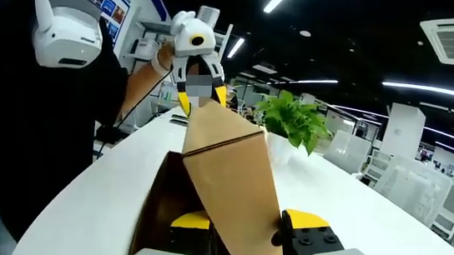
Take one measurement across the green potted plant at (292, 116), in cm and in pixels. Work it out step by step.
Actual span ≈ 24.1 cm
Edges: (285, 91), (301, 144)
Span in the image = sqrt((301 - 285)^2 + (144 - 91)^2) = 55 px
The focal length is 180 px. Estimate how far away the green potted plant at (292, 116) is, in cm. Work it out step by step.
Depth = focal length * actual span / span in the image = 180 * 24.1 / 55 = 78.9 cm
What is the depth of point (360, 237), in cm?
32.5
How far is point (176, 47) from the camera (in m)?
0.28
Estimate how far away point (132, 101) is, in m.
0.41
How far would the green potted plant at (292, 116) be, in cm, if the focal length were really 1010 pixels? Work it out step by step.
Depth = focal length * actual span / span in the image = 1010 * 24.1 / 55 = 442.6 cm
